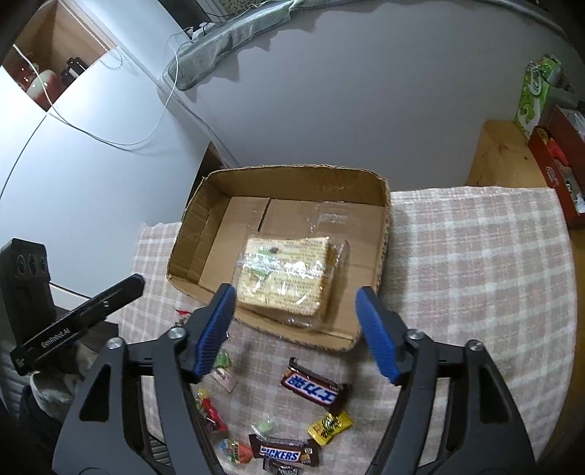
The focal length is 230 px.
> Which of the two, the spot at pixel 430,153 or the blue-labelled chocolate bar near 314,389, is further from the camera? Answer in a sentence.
The spot at pixel 430,153 lies farther out.
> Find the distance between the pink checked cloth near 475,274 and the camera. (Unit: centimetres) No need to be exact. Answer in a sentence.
I'd estimate 18 cm.
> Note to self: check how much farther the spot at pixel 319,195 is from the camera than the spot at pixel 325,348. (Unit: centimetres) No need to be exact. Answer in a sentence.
The spot at pixel 319,195 sits 12 cm further back.
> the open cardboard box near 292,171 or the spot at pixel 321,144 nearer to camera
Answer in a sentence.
The open cardboard box near 292,171 sits closer.
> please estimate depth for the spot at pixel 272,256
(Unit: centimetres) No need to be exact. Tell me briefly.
Close to 24 cm.
